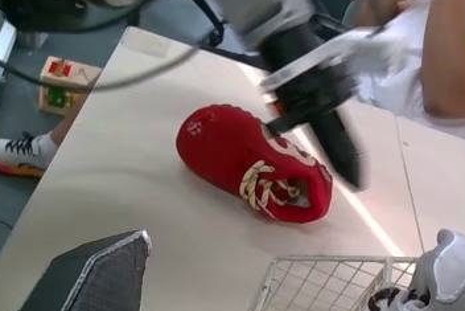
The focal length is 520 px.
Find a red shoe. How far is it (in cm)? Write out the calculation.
Pixel: (223, 144)
Opposite edges: (185, 121), (327, 207)
Span in pixels = √((327 − 185)² + (207 − 121)²) = 166 px
Real span ≈ 16.1 cm
Distance = focal length × real span ÷ span in pixels = 520 × 16.1 ÷ 166 = 50.4 cm
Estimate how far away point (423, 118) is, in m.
0.925
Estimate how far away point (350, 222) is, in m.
0.542
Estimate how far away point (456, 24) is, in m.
0.856
